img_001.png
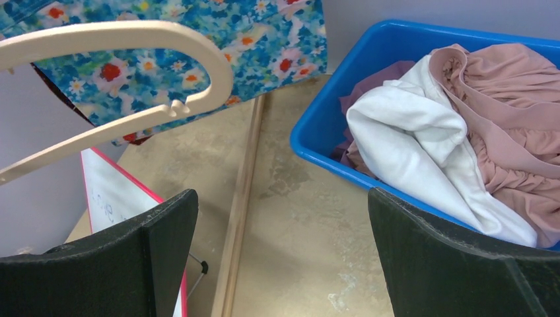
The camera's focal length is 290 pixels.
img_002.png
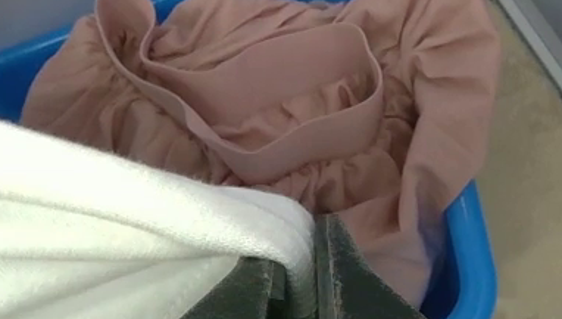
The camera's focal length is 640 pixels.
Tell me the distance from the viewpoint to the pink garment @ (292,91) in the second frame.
Roughly 403 mm
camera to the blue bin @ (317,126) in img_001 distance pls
Roughly 500 mm
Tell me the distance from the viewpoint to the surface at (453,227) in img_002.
Roughly 341 mm
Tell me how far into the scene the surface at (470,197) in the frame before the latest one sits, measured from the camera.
Roughly 332 mm
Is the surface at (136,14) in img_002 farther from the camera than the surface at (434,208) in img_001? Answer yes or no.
Yes
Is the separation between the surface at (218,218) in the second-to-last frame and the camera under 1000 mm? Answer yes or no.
Yes
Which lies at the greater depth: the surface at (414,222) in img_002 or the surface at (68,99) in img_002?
The surface at (68,99) in img_002
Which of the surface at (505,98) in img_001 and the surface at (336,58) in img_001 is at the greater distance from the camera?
The surface at (336,58) in img_001
